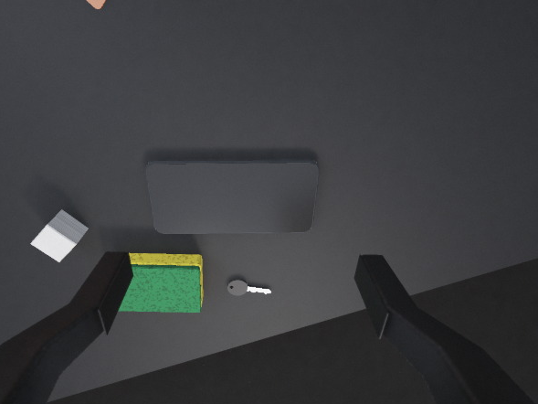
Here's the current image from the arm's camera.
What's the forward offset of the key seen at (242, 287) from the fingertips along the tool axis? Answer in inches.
Approx. 6.3 inches.

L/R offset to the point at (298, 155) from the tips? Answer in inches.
Probably 1.8 inches right.

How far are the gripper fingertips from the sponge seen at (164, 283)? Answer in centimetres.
20.8 centimetres, roughly.

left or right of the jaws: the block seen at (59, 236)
left

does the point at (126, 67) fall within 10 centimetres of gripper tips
No

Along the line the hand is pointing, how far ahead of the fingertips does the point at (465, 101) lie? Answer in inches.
Looks like 6.7 inches.

